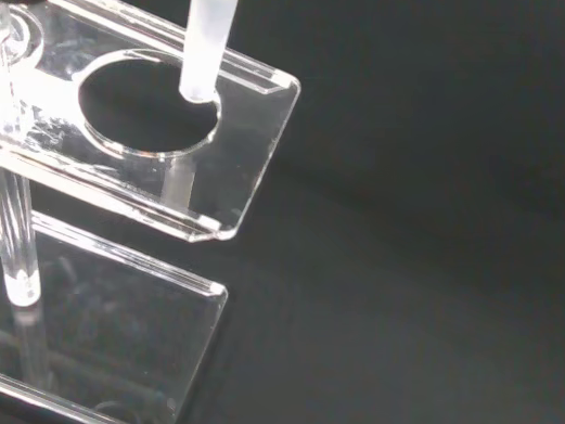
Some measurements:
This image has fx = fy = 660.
Query: does the camera sit more than 30 cm from the spot at column 307, row 322
Result: Yes.
Query: The spot at column 467, row 69 closer than the spot at column 180, row 372?
Result: No.
Query: For the spot at column 473, row 231 and the spot at column 110, row 313, whose distance to the camera is larger?
Result: spot at column 473, row 231
Query: What's the depth to the spot at column 5, row 345 (cm)? Just the number.
Result: 34.7
Query: How far is the spot at column 238, row 329 from me, looking through this camera (cm)? Just the number.
Result: 38.2
